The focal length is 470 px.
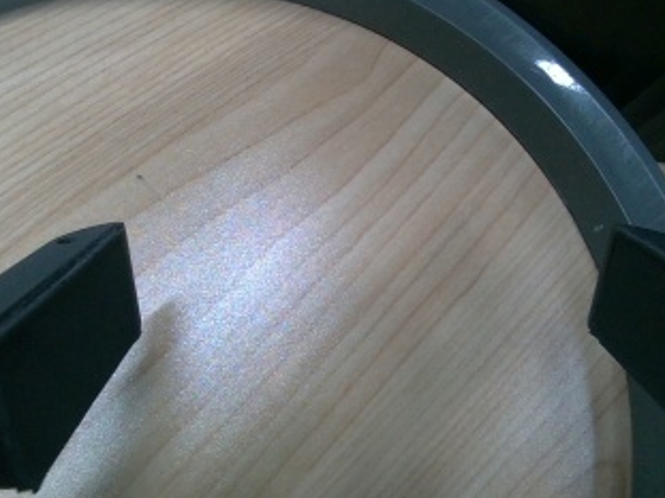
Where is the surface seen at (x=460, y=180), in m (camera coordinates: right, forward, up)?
(0.038, 0.138, 0.020)

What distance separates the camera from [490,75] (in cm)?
14.3

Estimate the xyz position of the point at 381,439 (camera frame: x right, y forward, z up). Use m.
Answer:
(0.012, 0.109, -0.045)

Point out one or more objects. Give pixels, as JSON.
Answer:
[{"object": "ring", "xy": [567, 133]}]

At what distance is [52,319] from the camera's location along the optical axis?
64 millimetres

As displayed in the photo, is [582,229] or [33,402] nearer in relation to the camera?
[33,402]

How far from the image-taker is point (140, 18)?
14.5 centimetres

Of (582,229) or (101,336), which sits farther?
(582,229)

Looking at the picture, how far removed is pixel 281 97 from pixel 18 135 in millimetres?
72

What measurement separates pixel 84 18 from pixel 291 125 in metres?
0.07

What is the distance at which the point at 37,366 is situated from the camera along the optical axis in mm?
61

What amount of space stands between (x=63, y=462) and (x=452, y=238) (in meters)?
0.11

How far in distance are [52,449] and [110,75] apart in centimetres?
10.9

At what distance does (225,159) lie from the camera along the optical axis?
0.13 m

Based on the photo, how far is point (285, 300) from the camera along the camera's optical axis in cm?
11.8

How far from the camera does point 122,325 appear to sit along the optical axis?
8.2 centimetres

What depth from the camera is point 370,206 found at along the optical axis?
0.13 m

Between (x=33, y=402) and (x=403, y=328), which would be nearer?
(x=33, y=402)
